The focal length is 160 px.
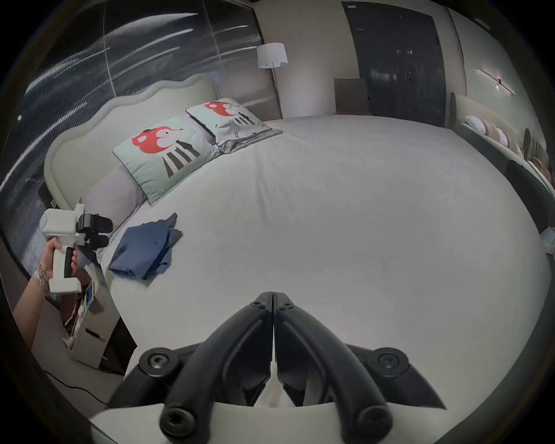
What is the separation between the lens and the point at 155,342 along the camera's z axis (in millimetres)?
163

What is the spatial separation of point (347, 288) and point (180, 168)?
2.296 ft

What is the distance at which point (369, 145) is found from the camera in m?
0.472

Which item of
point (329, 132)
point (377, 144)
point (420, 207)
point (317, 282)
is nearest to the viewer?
point (317, 282)

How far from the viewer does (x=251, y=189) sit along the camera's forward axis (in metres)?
0.401

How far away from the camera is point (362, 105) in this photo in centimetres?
134.4

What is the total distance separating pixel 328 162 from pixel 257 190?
20.9 cm

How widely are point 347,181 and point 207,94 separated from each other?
4.917 ft

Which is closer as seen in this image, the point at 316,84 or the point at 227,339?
the point at 227,339

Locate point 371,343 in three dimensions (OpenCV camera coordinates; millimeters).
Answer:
(101, 130, 126)

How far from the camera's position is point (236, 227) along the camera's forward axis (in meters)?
0.312

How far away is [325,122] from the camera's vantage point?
813mm

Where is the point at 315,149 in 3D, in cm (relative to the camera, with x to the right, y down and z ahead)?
(12.6, -24.6, 50.9)

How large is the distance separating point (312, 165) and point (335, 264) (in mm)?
304

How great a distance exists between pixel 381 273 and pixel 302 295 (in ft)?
0.353

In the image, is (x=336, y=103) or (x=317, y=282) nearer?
(x=317, y=282)

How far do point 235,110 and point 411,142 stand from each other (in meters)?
1.026

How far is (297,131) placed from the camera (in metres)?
0.745

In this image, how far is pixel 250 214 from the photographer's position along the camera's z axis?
0.330 metres

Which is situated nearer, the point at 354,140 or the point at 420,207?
the point at 420,207

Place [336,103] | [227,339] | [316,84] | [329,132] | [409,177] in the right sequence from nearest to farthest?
[227,339] → [409,177] → [329,132] → [336,103] → [316,84]

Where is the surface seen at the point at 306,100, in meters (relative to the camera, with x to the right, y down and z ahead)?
(0.451, -1.932, 2.096)

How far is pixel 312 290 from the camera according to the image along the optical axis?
0.191 metres
